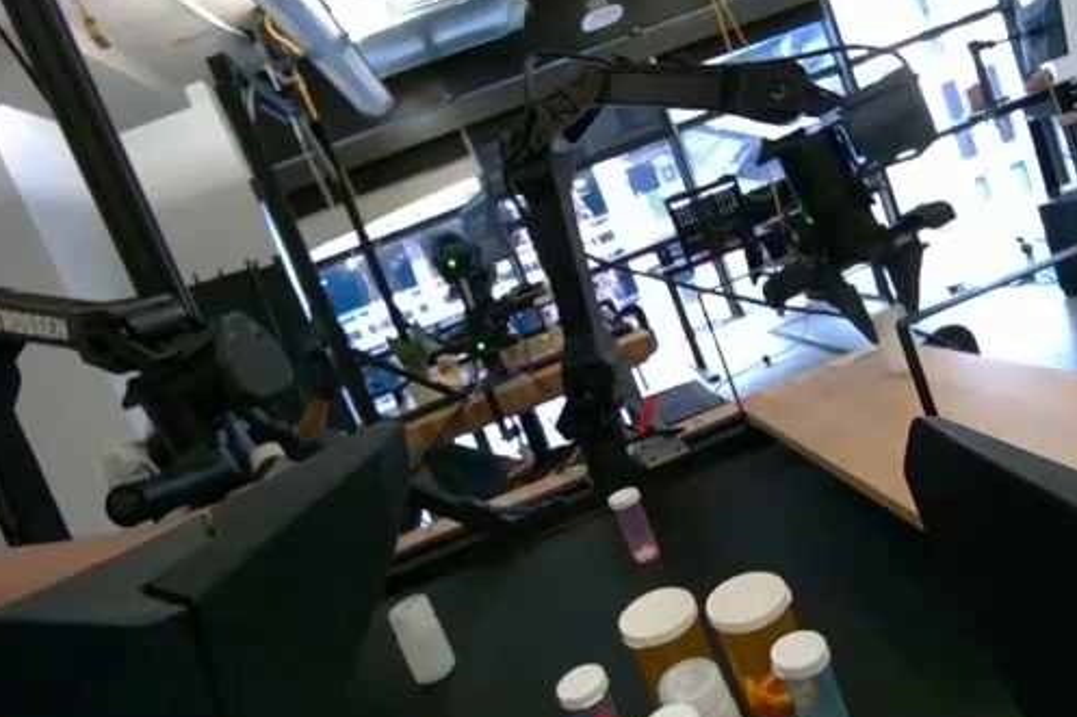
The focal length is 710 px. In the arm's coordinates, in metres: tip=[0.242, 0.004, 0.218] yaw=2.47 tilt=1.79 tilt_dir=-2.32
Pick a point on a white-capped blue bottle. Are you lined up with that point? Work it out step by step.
White-capped blue bottle: at (800, 657)
Spot straight below the gripper: below the picture
Offset right in the picture ~ 0.021 m
Offset up in the picture ~ 0.192 m
Picture right, in the arm's axes = (cos(yaw), sin(yaw)) = (cos(2.47), sin(2.47)) = (-0.783, 0.622)
Picture up, in the arm's axes = (-sin(yaw), cos(yaw)) = (-0.622, -0.783)
Move = offset right * picture right + offset up * picture up = 0.021 * (-0.783, 0.622) + 0.192 * (-0.622, -0.783) = (-0.136, -0.137) m
Target = tip + move = (0.242, 0.004) + (-0.136, -0.137) = (0.106, -0.133) m
Length of the move = sqrt((-0.136)**2 + (-0.137)**2) = 0.193 m
Lined up (within 0.02 m)? 0.193 >= 0.02, so no
